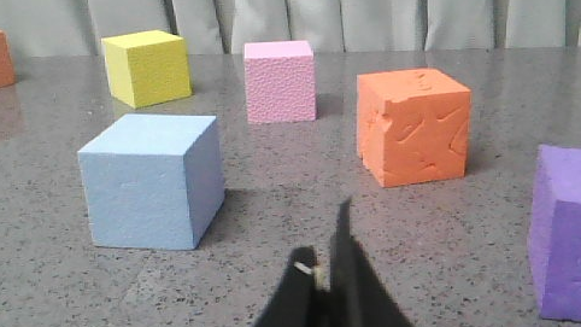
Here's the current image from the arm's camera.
nearest to tool tip (the rough block at column 279, row 68 vs the smooth blue block at column 153, row 180): the smooth blue block
